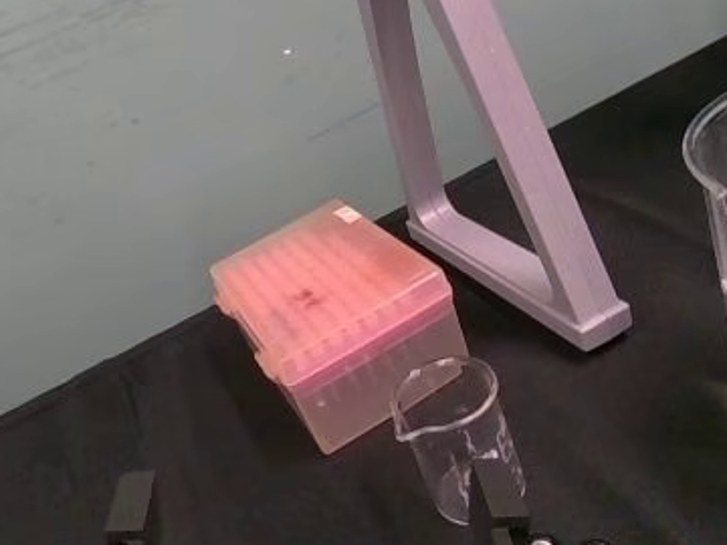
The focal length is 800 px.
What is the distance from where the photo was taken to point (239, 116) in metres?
0.667

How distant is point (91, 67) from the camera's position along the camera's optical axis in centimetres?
59.8

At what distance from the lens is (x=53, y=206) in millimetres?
636

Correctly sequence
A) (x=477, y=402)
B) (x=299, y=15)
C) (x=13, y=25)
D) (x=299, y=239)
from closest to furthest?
1. (x=477, y=402)
2. (x=299, y=239)
3. (x=13, y=25)
4. (x=299, y=15)

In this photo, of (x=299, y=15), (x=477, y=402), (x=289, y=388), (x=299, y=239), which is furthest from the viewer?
(x=299, y=15)

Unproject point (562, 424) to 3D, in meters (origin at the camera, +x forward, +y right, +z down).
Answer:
(0.300, 0.070, 0.054)

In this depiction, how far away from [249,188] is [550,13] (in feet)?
1.080

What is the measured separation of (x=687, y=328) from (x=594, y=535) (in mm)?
96

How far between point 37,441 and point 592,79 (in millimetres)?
631

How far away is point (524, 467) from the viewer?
289mm

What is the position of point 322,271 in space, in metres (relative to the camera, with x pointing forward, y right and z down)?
(0.343, -0.018, -0.001)

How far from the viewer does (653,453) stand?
0.279 metres

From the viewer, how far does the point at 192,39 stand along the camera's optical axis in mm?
623

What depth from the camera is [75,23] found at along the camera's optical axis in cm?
57.8

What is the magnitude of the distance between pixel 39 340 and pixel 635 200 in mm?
511

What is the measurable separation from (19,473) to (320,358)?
0.582 feet

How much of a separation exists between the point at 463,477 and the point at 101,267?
0.497 meters

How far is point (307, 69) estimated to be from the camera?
2.215ft

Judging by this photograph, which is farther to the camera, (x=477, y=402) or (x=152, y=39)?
(x=152, y=39)

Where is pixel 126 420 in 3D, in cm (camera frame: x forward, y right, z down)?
(38.3, -11.4, 7.1)

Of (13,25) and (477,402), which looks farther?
(13,25)

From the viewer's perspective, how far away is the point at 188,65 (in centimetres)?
63.2

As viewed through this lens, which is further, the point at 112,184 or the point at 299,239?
the point at 112,184
